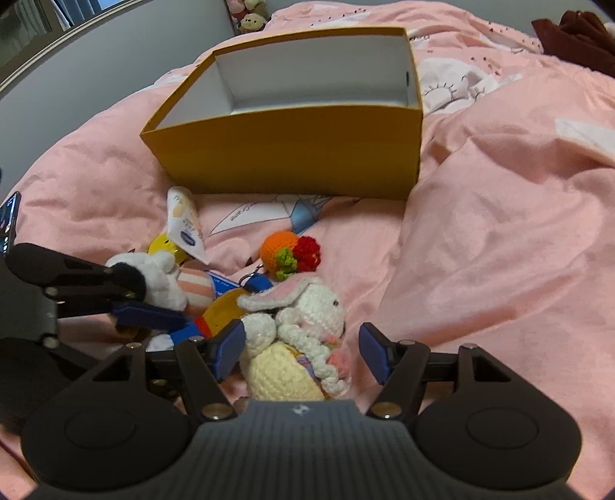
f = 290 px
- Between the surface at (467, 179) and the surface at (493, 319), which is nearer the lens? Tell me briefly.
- The surface at (493, 319) sits closer.
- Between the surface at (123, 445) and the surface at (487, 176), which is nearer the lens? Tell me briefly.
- The surface at (123, 445) sits closer.
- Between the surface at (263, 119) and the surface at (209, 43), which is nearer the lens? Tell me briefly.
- The surface at (263, 119) sits closer.
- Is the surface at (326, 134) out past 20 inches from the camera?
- no
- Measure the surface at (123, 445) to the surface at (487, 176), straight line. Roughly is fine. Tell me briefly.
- Estimated: 10 inches.
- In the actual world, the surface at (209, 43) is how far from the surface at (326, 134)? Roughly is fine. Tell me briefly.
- About 75 inches apart.
